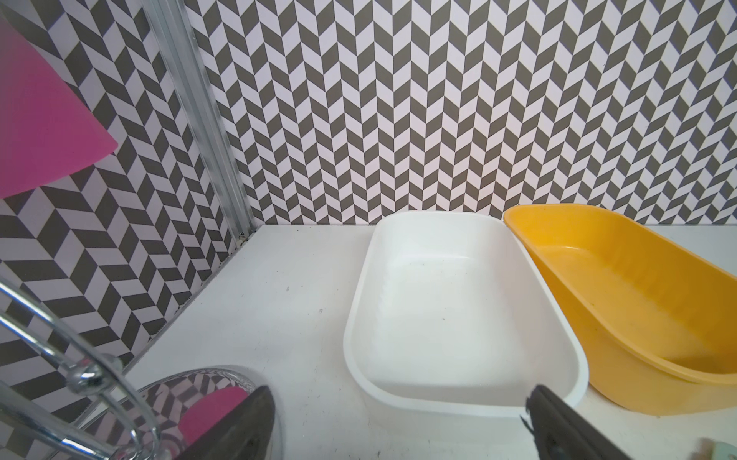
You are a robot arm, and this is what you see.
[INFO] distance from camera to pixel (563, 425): 8 centimeters
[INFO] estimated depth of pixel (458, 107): 40 centimeters
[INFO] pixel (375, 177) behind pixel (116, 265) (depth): 16 centimeters
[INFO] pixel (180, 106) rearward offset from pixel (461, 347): 12 centimeters
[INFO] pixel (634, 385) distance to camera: 18 centimeters
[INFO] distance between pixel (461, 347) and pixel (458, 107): 33 centimeters
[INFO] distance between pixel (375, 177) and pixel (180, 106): 30 centimeters
